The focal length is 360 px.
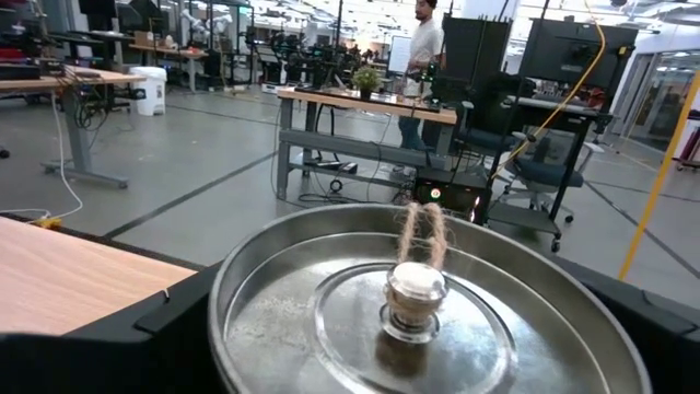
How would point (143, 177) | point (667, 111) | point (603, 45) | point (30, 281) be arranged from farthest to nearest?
point (667, 111), point (143, 177), point (603, 45), point (30, 281)

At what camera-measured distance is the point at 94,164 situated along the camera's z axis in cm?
286.1

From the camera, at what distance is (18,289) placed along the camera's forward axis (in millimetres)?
177

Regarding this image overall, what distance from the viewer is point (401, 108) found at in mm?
2276

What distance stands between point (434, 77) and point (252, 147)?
216.4cm

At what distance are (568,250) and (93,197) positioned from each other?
3.374 metres

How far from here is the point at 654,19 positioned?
5010 millimetres

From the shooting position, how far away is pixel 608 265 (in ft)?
7.972

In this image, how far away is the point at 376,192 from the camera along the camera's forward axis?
2.894m

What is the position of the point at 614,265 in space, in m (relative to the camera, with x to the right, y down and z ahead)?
(1.834, 0.465, 2.441)

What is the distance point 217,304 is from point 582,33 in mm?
2685

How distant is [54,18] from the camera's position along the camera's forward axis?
412.0cm

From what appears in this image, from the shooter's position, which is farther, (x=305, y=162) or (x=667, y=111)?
(x=667, y=111)

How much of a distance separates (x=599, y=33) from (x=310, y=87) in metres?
1.869

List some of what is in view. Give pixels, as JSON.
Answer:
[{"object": "silvery candle stick holder", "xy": [329, 319]}]

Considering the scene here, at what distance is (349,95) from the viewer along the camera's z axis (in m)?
2.400

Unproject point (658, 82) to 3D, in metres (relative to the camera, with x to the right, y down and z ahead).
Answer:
(4.700, -1.780, 5.340)
